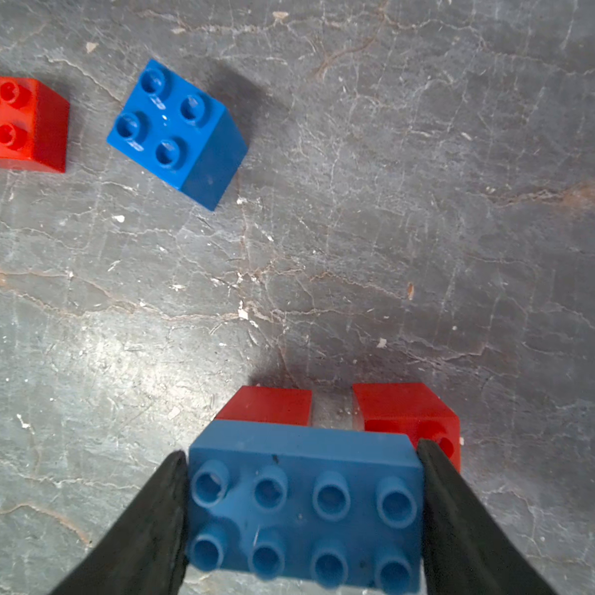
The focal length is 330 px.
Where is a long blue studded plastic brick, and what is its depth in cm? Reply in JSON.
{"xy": [308, 499], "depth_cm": 9.2}
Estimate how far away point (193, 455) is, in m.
0.096
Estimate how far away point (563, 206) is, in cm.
14.7
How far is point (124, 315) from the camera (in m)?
0.159
